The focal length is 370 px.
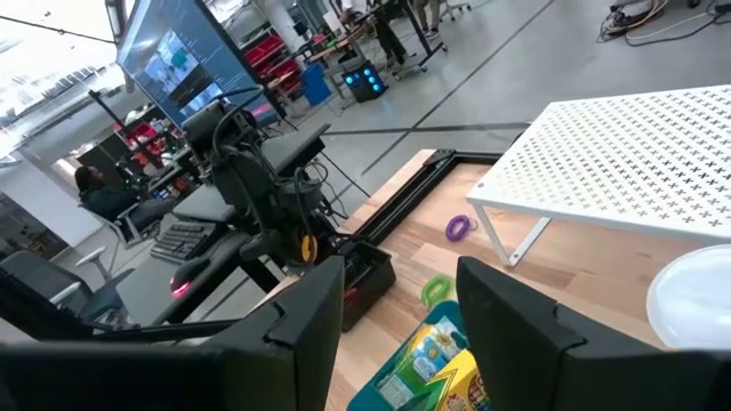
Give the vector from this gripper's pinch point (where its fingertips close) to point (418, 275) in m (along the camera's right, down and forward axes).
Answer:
(0.079, 0.099, 0.526)

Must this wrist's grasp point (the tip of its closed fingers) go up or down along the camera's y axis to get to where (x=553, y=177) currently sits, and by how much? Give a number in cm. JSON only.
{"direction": "up", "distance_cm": 5.2}

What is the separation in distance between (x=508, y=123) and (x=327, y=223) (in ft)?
8.197

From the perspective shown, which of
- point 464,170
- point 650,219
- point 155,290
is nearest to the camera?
point 650,219

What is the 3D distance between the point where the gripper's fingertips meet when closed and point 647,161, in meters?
0.377

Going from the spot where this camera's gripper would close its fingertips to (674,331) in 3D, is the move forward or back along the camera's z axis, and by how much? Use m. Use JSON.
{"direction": "forward", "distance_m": 0.109}

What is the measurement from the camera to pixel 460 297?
4.03 inches

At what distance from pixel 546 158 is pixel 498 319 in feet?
1.432

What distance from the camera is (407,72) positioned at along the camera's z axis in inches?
211.12

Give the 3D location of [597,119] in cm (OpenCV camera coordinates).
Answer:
(29.0, -10.9, 46.1)

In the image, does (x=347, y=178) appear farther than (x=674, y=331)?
Yes

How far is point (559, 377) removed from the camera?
59 mm

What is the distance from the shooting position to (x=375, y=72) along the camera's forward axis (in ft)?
17.430

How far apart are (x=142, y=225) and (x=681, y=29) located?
462.7 cm

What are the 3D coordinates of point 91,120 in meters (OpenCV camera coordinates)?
(-3.422, -1.081, 4.606)

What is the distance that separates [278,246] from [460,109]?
333.7cm

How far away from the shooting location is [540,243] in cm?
54.6

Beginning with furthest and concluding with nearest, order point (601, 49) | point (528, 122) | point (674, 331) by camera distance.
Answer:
point (601, 49) > point (528, 122) > point (674, 331)

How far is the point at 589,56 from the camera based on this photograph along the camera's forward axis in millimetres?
2999

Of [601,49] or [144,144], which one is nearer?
[601,49]

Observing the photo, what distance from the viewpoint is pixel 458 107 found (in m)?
3.551

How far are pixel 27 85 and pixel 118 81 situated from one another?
906 millimetres

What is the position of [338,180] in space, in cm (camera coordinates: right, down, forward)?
(-27.0, -25.8, 369.7)

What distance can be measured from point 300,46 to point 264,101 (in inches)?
205.01

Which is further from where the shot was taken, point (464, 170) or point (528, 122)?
point (528, 122)

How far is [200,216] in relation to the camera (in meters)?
1.239

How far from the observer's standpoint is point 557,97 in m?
2.774
